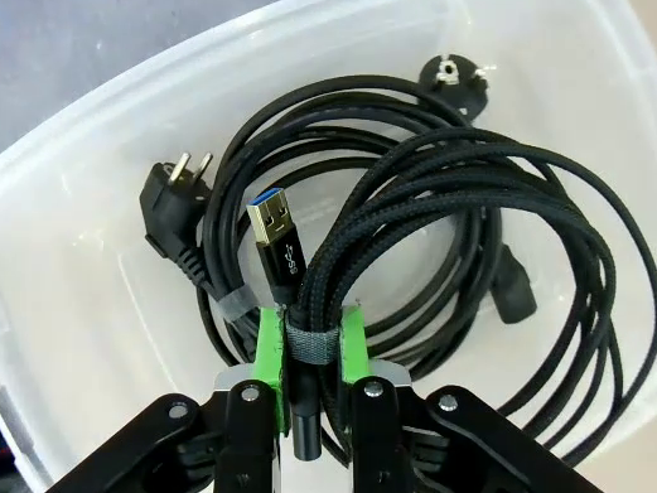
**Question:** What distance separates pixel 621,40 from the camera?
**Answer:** 0.155 m

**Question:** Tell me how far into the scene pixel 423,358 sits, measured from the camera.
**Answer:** 0.241 m

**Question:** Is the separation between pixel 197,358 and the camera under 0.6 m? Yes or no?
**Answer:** yes

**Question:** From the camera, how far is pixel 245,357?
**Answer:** 0.250 m

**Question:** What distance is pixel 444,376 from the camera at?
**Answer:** 0.261 m

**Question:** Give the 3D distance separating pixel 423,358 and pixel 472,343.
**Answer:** 0.040 m

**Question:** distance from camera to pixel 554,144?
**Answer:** 0.238 m

